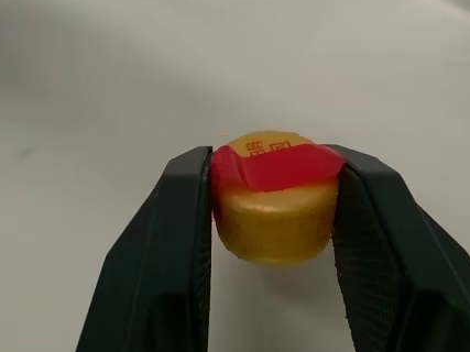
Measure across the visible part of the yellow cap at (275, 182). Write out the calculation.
Real size ≈ 2.8 cm
Edge pixels: (271, 263), (279, 132)
Apparent size = √((279 - 271)² + (263 - 132)²) = 131 px
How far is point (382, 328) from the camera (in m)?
0.065
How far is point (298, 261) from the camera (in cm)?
8.3
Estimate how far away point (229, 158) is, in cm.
8.9
